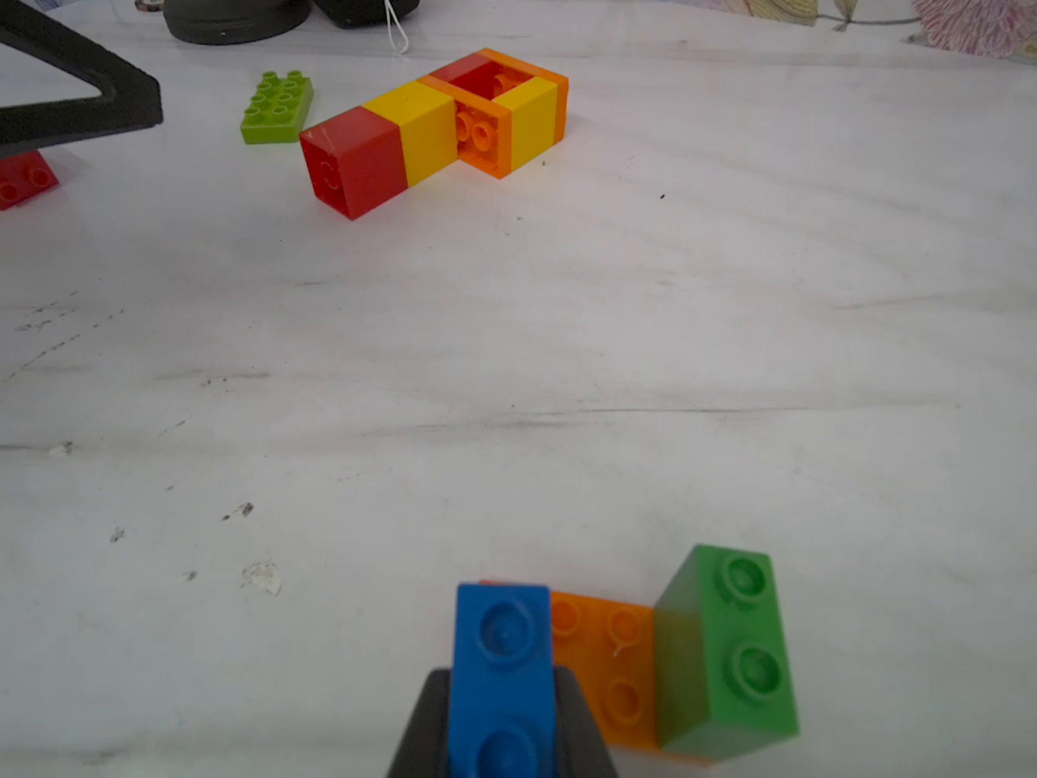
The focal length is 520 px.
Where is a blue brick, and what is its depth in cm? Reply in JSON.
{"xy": [501, 703], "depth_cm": 7.7}
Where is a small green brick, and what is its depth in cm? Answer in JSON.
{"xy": [275, 115], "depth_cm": 30.3}
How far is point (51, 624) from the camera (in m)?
0.15
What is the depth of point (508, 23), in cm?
42.6
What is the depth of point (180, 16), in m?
0.40
